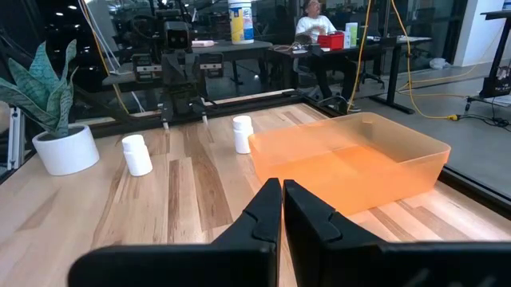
how long is the bottle at pixel <137, 158>
(in cm) Answer: 7.7 centimeters
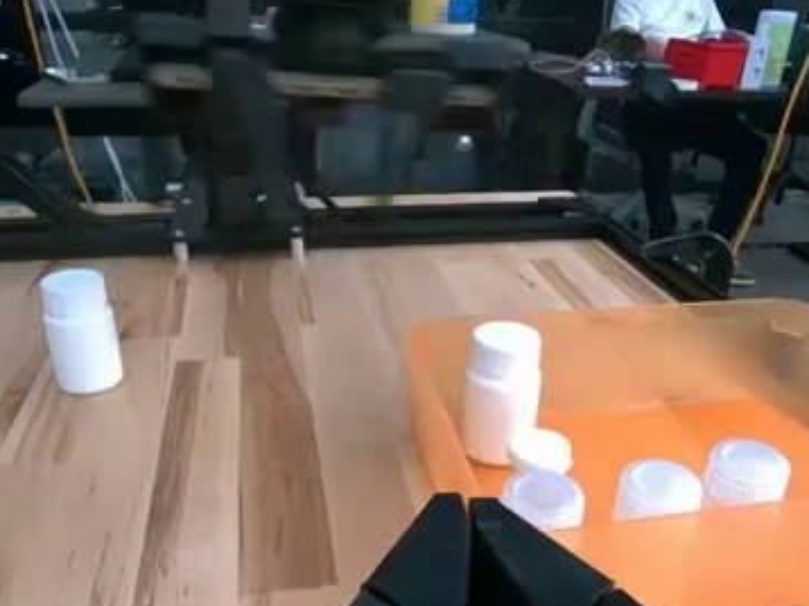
how long is the white bottle at pixel <84, 347>
(in cm) Answer: 7.7 centimeters
